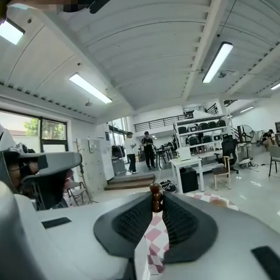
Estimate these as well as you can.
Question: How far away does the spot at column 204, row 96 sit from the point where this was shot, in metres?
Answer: 2.97

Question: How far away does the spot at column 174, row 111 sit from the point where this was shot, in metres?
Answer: 4.87

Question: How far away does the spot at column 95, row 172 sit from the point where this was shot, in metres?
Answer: 3.01

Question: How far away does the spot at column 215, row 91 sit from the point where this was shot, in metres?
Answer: 2.67

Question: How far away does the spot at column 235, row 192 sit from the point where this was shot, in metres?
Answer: 1.11

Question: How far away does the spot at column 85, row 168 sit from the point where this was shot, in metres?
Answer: 2.68

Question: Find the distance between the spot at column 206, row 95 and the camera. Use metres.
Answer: 2.93

